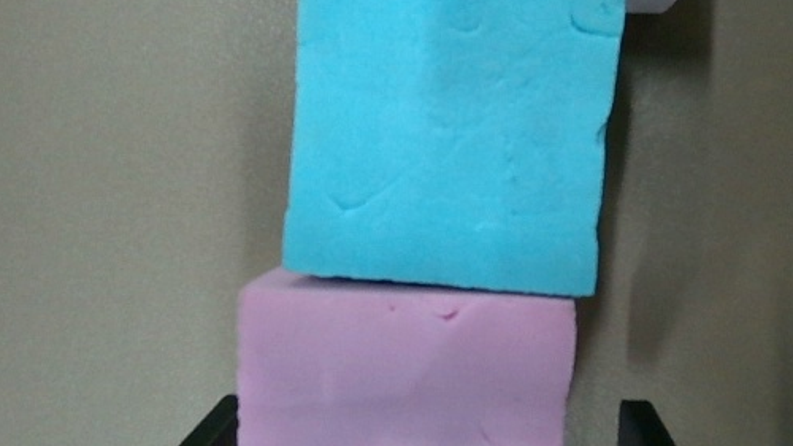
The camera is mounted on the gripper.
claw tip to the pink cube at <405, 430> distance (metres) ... 0.053
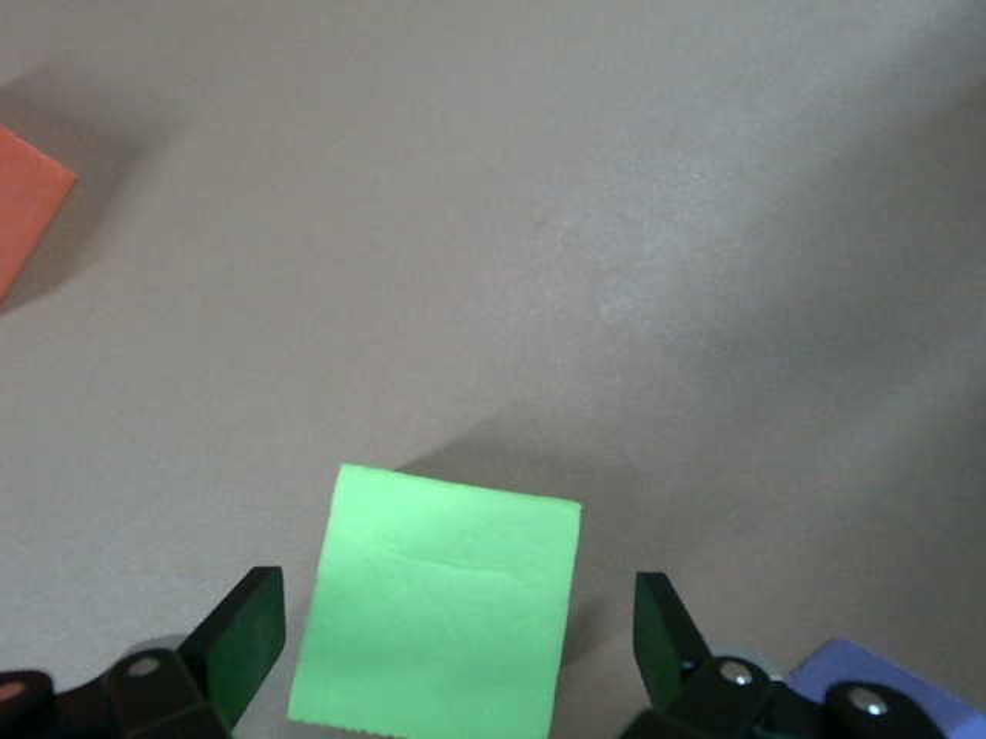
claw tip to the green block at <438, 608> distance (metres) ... 0.026
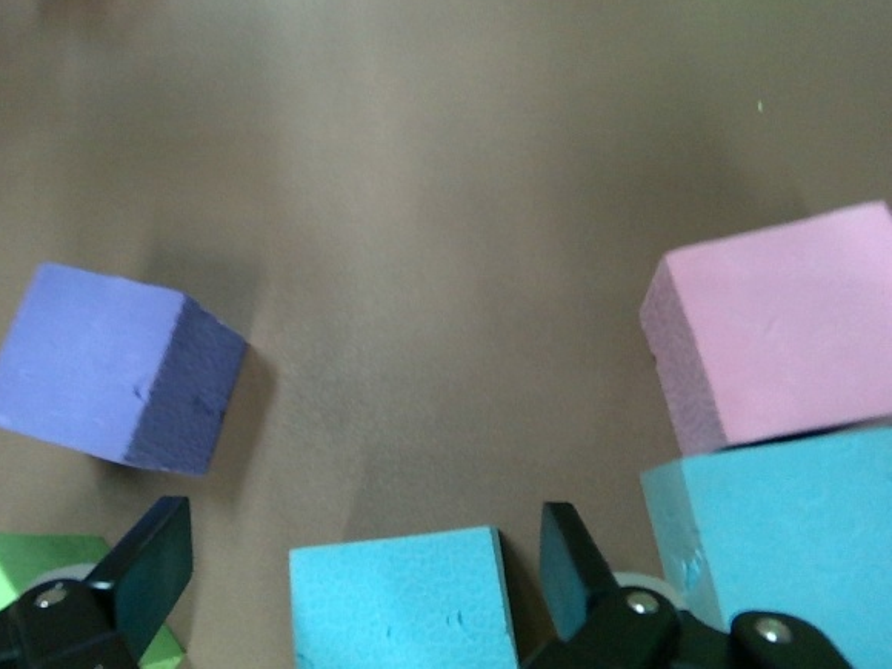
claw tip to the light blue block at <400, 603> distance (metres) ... 0.020
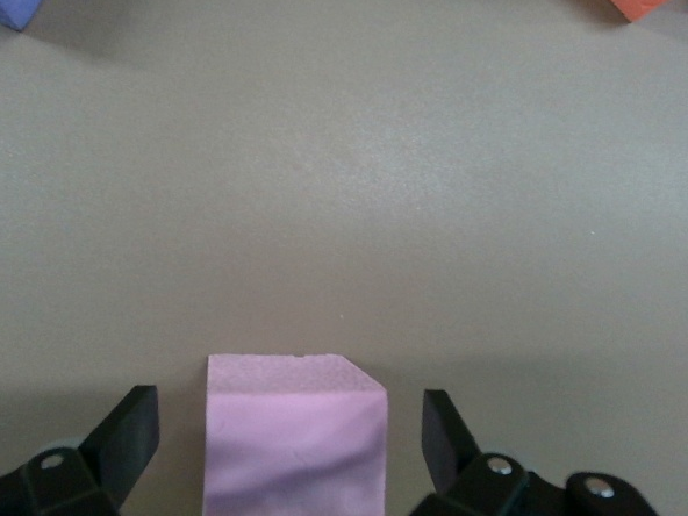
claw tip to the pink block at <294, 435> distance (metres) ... 0.034
